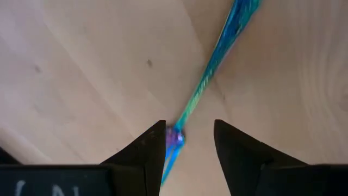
What's the planar correction from the current tool axis to the fork at (217, 60)?
Right 0.016 m, up 0.041 m.
How far should the end effector advance along its axis to be level with the fork at (217, 60)?
About 0.012 m.
